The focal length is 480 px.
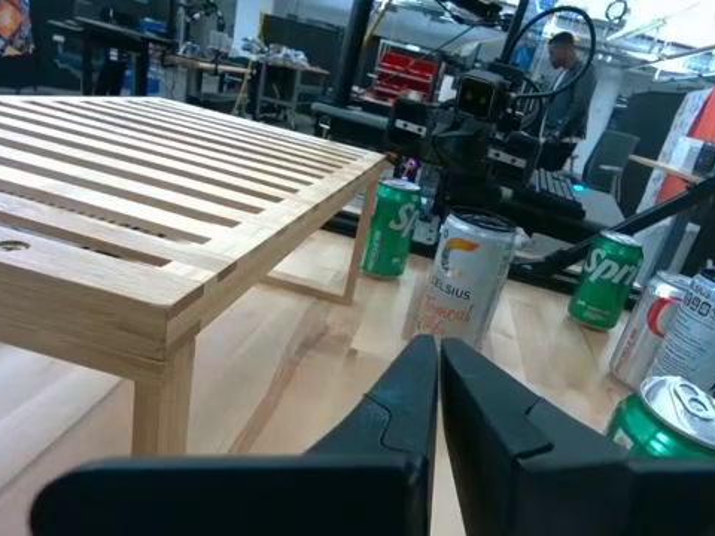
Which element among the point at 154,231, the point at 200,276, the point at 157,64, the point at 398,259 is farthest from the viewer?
the point at 157,64

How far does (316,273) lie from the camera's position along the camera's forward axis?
1.950ft

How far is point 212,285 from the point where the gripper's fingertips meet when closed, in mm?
86

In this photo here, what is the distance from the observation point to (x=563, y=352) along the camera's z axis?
1.758ft

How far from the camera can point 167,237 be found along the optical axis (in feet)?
0.60

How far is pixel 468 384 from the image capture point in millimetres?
79

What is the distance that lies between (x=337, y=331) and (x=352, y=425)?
1.381 ft

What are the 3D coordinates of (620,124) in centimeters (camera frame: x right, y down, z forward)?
(255.9, -140.1, 449.9)

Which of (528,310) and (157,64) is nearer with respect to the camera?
(528,310)

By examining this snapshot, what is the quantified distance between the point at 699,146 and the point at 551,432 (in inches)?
133.98

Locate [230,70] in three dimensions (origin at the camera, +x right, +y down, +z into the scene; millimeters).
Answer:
(-1188, -1854, 4634)

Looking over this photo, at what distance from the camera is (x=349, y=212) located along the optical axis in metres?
0.81

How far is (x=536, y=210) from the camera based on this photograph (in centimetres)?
101.4

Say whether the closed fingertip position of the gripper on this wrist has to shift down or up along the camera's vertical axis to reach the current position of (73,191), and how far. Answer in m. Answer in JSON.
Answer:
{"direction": "up", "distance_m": 0.050}

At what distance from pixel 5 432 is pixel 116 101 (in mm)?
281

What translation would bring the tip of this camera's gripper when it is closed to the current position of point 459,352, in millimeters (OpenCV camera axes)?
(1, -4, -15)

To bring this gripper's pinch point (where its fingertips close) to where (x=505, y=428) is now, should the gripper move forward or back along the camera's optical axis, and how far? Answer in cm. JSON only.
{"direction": "back", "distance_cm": 4.5}

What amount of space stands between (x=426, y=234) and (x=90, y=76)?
4209 mm

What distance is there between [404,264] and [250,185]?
15.42 inches

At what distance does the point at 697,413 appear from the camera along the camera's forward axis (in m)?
0.22

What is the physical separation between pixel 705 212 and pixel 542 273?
24.6cm

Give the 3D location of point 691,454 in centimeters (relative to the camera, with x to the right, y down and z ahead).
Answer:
(15.2, 8.5, 20.5)

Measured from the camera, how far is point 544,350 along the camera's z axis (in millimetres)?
531

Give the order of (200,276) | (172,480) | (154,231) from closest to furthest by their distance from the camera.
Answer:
(172,480)
(200,276)
(154,231)

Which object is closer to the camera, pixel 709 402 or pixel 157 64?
pixel 709 402

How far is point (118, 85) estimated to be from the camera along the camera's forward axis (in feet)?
14.02

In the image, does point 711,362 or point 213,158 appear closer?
point 213,158
